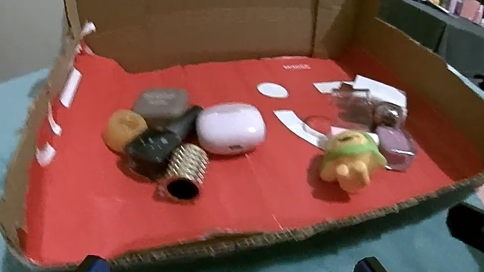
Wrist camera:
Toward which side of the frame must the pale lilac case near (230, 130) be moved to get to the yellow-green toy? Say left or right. right
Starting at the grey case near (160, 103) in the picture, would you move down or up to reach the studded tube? down
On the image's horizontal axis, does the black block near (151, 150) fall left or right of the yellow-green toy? left
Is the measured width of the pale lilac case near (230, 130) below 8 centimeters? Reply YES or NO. YES
